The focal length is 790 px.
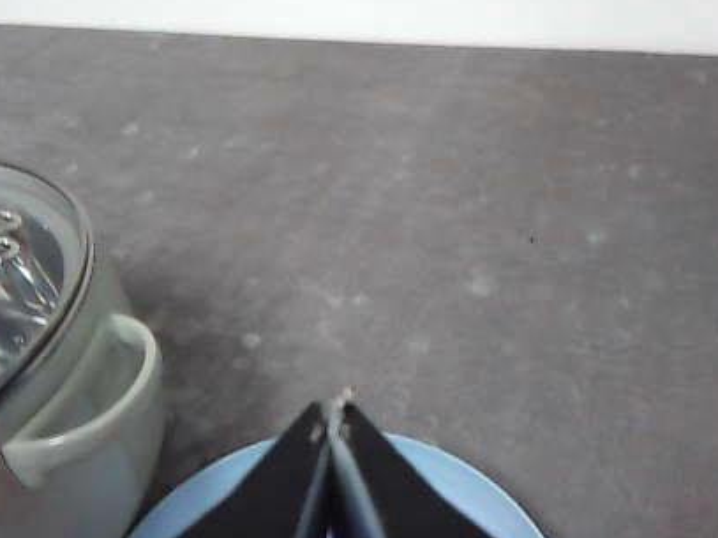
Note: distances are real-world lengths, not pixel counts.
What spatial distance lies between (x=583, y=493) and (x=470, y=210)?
9.20 inches

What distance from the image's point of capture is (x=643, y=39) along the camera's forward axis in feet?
2.367

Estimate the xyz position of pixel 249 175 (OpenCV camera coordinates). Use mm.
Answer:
(-86, -74, 625)

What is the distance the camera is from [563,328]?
0.465m

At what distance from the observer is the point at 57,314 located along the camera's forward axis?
310 millimetres

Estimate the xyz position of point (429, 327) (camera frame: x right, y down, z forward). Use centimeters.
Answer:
(4.2, 3.5, 47.6)

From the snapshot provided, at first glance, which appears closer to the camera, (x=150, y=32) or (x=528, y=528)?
(x=528, y=528)

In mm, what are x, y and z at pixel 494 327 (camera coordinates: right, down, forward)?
(80, 34, 471)

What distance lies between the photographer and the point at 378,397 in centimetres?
43.8

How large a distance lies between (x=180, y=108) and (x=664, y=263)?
444 mm

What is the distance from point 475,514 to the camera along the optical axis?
36.0 cm

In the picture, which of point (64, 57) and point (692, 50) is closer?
point (692, 50)

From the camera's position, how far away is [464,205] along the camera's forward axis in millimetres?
567

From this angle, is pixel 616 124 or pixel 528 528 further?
pixel 616 124

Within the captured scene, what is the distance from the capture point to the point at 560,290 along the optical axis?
19.28 inches

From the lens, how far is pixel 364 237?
1.804 feet

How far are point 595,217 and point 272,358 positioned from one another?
239 mm

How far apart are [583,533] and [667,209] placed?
0.259 metres

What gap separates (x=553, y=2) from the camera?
0.726m

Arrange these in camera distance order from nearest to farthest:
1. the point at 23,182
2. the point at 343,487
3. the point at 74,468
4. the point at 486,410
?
the point at 343,487, the point at 74,468, the point at 23,182, the point at 486,410

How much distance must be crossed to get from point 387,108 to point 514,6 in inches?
6.55

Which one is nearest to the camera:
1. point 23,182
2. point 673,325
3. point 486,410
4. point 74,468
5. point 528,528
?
point 74,468

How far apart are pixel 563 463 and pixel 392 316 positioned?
0.138 meters
